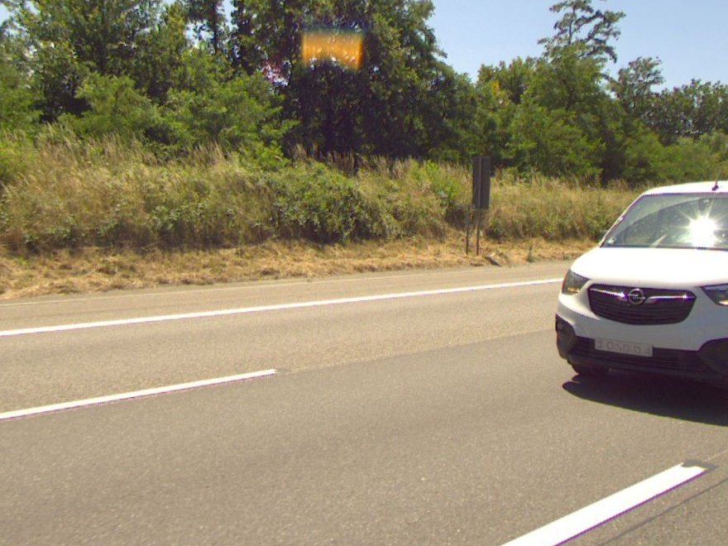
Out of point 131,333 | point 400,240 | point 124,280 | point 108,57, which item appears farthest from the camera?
point 108,57

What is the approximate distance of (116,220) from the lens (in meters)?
16.9

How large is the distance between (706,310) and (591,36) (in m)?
52.9

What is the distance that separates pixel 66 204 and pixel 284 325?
8226 mm

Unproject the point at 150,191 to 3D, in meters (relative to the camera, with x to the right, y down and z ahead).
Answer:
(-4.87, -1.79, 18.33)

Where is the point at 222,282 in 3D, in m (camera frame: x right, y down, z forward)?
(-2.82, 0.19, 16.14)

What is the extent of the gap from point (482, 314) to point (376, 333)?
8.19 ft

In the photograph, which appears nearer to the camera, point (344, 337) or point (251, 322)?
point (344, 337)

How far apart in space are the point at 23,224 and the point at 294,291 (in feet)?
18.4

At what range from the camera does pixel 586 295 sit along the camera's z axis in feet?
24.9

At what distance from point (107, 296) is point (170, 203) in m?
5.03

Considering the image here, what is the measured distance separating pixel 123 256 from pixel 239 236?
370 cm

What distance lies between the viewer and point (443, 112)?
3826 cm

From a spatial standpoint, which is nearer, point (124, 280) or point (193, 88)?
point (124, 280)

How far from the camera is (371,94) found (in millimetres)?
32802

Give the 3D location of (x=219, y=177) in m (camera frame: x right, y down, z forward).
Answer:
(-3.60, -2.27, 20.11)

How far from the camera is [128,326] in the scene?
10.2m

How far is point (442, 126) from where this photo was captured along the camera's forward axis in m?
38.9

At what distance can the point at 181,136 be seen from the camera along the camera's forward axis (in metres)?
27.2

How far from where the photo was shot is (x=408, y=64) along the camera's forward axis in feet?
124

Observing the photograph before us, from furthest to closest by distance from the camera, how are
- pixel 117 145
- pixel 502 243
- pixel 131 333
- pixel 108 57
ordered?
pixel 108 57 → pixel 502 243 → pixel 117 145 → pixel 131 333

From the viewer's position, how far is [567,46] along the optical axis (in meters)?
50.1
